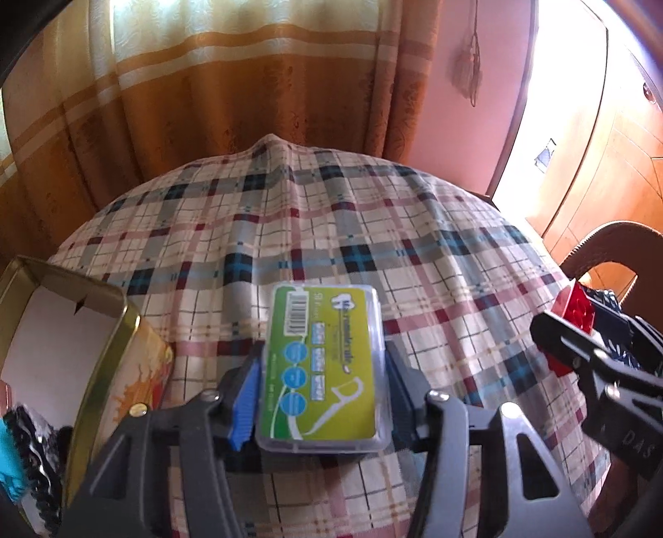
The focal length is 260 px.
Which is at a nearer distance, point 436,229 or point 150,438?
point 150,438

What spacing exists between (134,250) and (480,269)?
273 millimetres

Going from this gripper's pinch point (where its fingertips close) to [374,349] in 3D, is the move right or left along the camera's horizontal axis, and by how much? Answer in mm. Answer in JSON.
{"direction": "right", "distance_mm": 21}

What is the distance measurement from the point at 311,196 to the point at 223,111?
1.180 feet

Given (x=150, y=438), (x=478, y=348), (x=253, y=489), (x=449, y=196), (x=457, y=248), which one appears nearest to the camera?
(x=150, y=438)

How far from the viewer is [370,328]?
10.7cm

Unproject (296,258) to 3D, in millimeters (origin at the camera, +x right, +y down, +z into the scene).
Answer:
(-18, -16, 166)

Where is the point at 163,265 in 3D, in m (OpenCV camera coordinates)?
(-0.117, -0.013, 0.159)

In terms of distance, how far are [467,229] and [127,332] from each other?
0.236 meters

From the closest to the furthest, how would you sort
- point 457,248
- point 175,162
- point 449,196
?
point 457,248 < point 449,196 < point 175,162

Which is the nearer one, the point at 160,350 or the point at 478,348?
the point at 160,350

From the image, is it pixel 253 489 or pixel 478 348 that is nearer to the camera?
pixel 253 489

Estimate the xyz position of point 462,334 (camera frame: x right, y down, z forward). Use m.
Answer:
(0.082, 0.031, 0.133)

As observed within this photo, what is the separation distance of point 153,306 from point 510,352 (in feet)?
0.758

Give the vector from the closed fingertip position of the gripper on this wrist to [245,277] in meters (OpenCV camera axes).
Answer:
(-0.049, -0.038, 0.022)

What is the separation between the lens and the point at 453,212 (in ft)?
0.649

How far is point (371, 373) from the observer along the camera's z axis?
94mm

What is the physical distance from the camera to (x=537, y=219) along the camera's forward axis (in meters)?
0.832

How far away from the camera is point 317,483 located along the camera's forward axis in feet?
0.282

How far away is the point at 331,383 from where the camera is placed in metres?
0.092

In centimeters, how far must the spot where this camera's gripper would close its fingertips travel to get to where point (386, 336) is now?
3.5

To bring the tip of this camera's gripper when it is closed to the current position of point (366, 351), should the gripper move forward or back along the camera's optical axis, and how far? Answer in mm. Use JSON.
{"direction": "back", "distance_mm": 30}

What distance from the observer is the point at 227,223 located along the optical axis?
18.5 cm

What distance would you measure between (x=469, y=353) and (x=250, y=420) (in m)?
0.121

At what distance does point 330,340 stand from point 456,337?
8.1cm

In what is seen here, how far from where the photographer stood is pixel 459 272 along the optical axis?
0.526 feet

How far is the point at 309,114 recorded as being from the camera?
44.8cm
